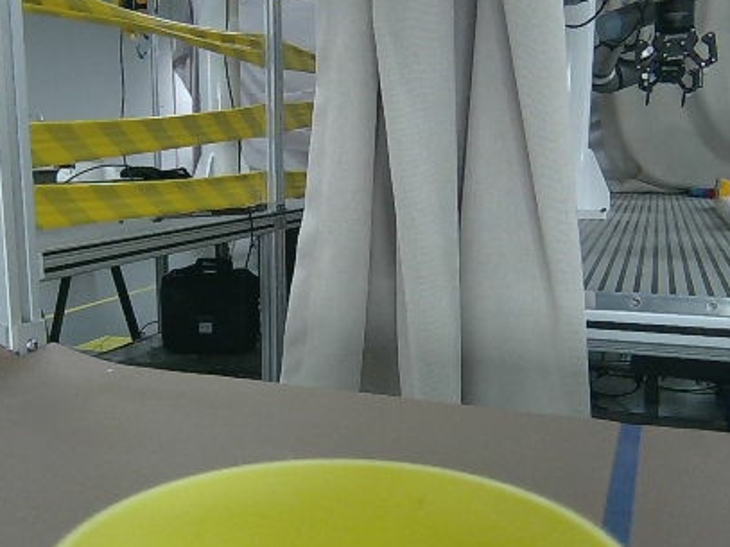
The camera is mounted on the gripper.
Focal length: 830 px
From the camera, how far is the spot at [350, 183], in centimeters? around 74 cm
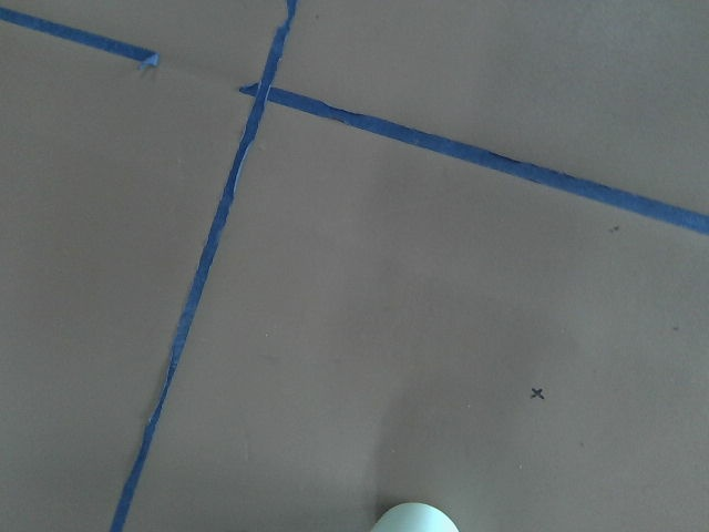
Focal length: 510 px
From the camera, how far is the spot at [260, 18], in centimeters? around 36 cm
